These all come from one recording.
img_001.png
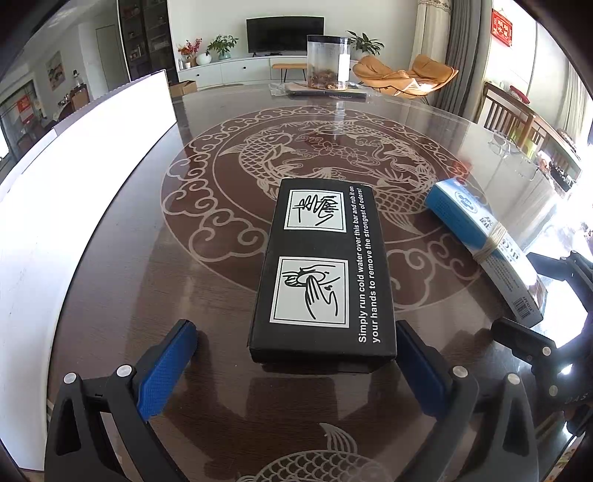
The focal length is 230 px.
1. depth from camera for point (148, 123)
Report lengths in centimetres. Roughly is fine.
About 22 cm.
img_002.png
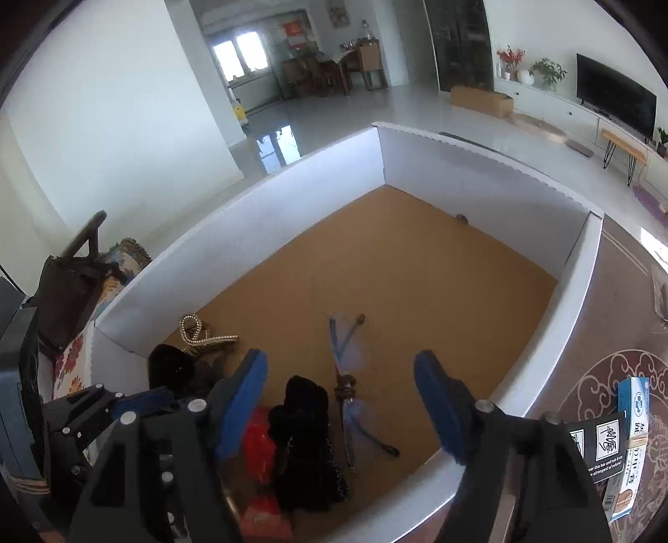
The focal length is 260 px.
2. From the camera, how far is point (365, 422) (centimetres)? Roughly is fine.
About 19 cm.
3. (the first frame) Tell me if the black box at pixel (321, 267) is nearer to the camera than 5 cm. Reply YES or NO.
NO.
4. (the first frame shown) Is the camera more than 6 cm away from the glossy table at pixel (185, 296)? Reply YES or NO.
YES.
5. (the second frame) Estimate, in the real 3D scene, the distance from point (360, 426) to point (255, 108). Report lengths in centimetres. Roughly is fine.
About 514 cm.
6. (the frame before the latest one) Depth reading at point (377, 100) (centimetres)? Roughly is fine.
About 35 cm.
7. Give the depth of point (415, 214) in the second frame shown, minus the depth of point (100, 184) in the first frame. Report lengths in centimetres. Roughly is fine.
16 cm.
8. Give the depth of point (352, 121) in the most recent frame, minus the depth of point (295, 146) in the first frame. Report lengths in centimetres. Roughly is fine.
198 cm.
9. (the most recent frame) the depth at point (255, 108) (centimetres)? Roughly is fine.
About 372 cm.
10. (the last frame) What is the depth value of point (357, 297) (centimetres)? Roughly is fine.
About 27 cm.
